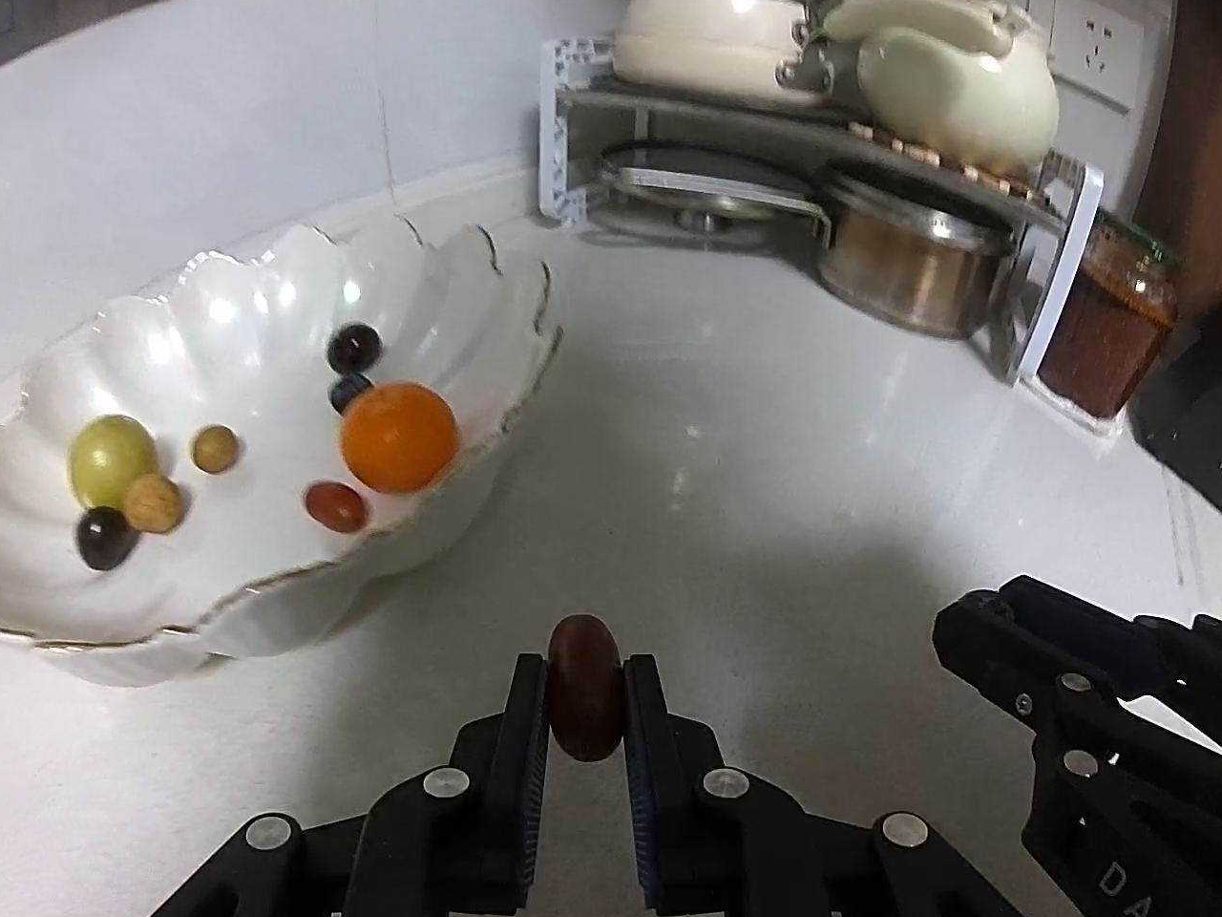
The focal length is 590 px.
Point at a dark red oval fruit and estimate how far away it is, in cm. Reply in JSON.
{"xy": [582, 686], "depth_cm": 11.4}
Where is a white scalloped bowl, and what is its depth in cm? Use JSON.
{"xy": [275, 608], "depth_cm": 12.7}
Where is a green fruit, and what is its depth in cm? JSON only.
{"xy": [110, 458], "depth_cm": 19.2}
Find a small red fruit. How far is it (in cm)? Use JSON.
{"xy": [334, 502], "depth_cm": 20.5}
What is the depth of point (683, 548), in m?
0.22
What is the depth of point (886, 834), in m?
0.06
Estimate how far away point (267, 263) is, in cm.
28.3
